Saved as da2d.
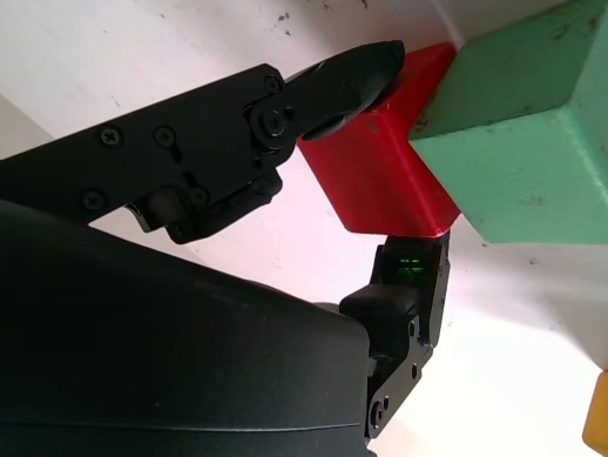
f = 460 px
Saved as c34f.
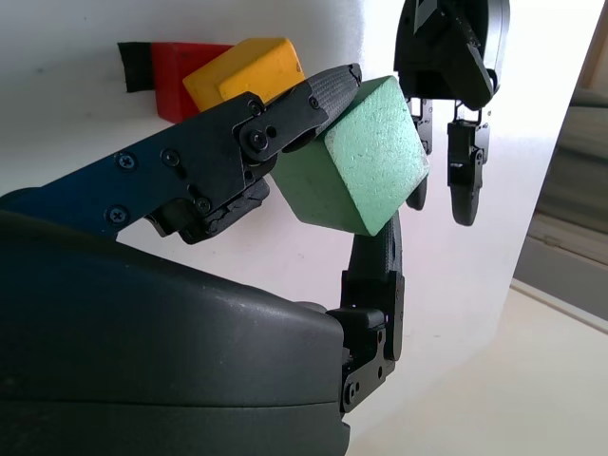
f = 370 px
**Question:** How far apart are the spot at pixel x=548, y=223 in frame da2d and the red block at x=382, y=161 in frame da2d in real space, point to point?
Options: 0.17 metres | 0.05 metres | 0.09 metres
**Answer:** 0.05 metres

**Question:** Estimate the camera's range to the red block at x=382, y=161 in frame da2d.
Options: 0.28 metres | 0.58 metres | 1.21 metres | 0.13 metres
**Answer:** 0.13 metres

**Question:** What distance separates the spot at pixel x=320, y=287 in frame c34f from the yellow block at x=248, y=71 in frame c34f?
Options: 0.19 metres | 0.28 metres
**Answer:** 0.28 metres

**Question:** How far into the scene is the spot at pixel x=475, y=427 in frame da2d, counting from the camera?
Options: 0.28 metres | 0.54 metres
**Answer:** 0.54 metres

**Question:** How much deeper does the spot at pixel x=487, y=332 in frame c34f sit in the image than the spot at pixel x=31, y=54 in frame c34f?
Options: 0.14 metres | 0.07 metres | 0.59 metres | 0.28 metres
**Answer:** 0.59 metres

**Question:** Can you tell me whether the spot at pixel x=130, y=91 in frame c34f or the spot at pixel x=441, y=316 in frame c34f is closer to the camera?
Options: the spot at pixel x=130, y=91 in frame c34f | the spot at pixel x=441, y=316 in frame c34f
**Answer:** the spot at pixel x=130, y=91 in frame c34f

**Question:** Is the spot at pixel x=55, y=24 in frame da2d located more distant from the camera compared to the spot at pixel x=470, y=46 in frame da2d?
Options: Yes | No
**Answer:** Yes

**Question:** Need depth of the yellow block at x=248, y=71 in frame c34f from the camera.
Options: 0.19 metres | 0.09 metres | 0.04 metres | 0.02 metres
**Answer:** 0.19 metres

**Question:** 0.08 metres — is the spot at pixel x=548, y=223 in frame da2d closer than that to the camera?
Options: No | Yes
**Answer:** No

